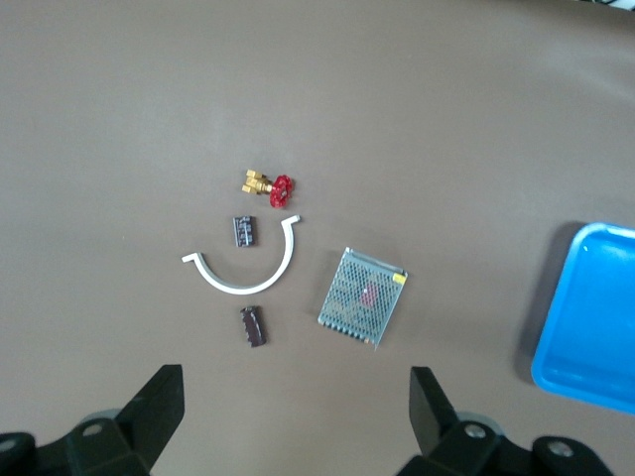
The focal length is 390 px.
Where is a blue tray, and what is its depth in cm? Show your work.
Position in the image: (585, 354)
Opposite edges: (583, 227), (583, 400)
Apparent size = 400 - 227 = 173 px
Real size: about 26.1 cm
Depth = focal length * real size / apparent size = 390 * 26.1 / 173 = 58.8 cm
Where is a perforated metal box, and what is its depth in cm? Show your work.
Position in the image: (367, 287)
Opposite edges: (331, 284), (392, 310)
Apparent size = sqrt((392 - 331)^2 + (310 - 284)^2) = 66 px
Real size: about 9.9 cm
Depth = focal length * real size / apparent size = 390 * 9.9 / 66 = 58.5 cm
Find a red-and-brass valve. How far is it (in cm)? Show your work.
Position in the image: (256, 182)
Opposite edges: (245, 179), (289, 194)
Apparent size = sqrt((289 - 245)^2 + (194 - 179)^2) = 46 px
Real size: about 7.3 cm
Depth = focal length * real size / apparent size = 390 * 7.3 / 46 = 61.9 cm
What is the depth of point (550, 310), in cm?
56.4
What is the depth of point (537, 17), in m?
0.56
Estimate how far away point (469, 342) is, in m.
0.61
